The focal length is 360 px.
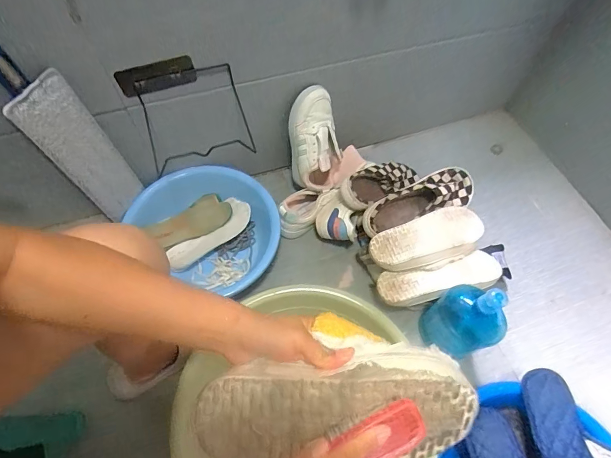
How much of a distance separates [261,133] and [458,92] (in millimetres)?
523

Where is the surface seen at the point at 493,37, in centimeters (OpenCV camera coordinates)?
(43.1, -44.0, 83.2)

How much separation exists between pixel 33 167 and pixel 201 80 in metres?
0.363

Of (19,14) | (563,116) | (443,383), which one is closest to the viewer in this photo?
(443,383)

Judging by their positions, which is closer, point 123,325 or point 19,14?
point 123,325

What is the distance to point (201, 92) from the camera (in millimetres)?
705

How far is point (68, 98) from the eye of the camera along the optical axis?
59.3cm

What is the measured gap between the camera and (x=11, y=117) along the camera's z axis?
52.6 cm

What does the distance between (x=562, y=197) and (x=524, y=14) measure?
45.1 centimetres

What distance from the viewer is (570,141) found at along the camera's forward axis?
0.969m

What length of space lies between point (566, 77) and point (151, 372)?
3.868 ft

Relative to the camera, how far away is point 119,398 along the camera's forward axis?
688 mm

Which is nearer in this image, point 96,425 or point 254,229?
point 96,425

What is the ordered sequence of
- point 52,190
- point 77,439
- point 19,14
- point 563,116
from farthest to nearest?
point 563,116 → point 52,190 → point 77,439 → point 19,14

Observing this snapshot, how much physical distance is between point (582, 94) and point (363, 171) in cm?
61.2

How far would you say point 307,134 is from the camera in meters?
0.786

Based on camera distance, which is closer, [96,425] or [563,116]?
[96,425]

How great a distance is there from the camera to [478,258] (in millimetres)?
741

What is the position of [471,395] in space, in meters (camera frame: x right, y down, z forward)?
(0.147, 0.147, 0.321)

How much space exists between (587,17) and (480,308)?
740 millimetres

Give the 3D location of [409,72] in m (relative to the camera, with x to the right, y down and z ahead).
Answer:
(0.241, -0.363, 0.842)

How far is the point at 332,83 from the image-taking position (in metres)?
0.803

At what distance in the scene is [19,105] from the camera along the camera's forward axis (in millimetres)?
531
